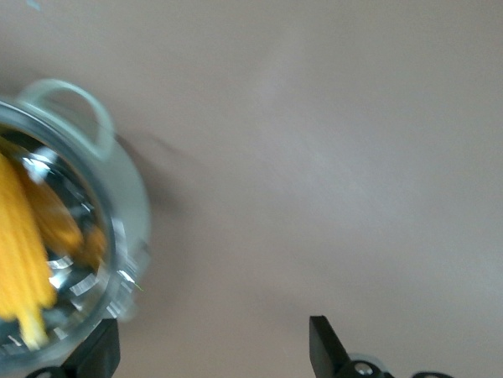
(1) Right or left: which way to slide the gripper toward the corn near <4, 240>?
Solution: That's left.
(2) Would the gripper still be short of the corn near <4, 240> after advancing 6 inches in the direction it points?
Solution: Nope
